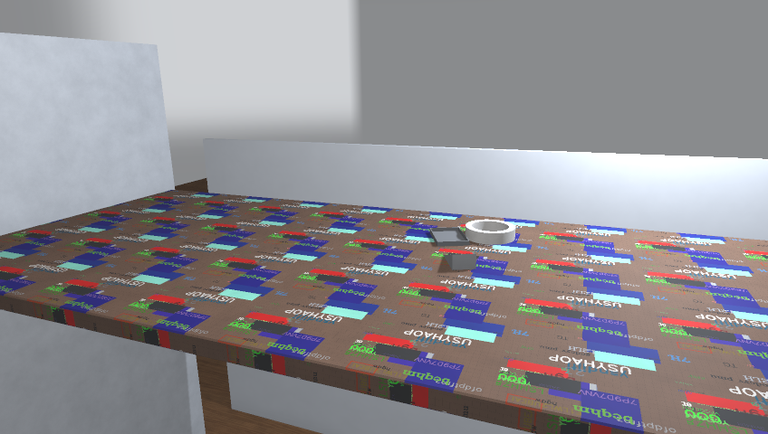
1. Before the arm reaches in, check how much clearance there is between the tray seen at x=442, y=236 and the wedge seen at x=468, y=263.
4.9 centimeters.
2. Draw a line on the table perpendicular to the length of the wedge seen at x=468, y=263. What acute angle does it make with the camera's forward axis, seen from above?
85 degrees.
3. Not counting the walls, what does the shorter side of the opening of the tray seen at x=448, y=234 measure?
6.1 centimeters.
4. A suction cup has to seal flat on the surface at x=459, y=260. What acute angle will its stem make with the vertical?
90 degrees.
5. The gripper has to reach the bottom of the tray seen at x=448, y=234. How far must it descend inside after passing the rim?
0.8 centimeters.
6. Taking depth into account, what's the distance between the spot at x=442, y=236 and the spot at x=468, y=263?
18.7 centimeters.
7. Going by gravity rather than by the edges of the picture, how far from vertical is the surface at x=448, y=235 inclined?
89 degrees.
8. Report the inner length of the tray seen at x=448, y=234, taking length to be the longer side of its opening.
9.3 centimeters.
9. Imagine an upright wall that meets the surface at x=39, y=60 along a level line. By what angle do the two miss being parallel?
0 degrees.
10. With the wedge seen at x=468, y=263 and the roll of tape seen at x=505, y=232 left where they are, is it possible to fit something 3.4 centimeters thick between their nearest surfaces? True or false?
True.
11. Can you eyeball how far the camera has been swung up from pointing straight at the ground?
75 degrees.
